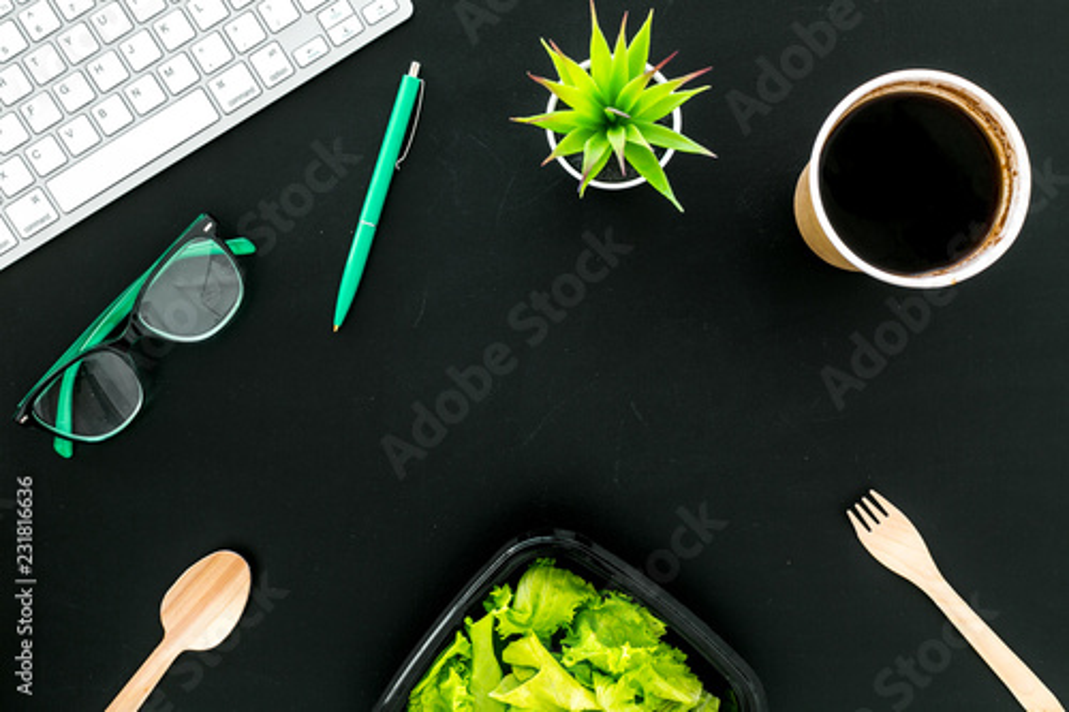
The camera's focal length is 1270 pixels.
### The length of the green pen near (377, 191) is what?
13.7 cm

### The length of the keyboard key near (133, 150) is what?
8.8 cm

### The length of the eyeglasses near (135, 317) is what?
13.5 cm

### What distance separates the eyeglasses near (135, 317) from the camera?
63.1 cm

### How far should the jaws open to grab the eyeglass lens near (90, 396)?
5.3 cm

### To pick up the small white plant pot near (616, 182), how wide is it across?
6.0 cm

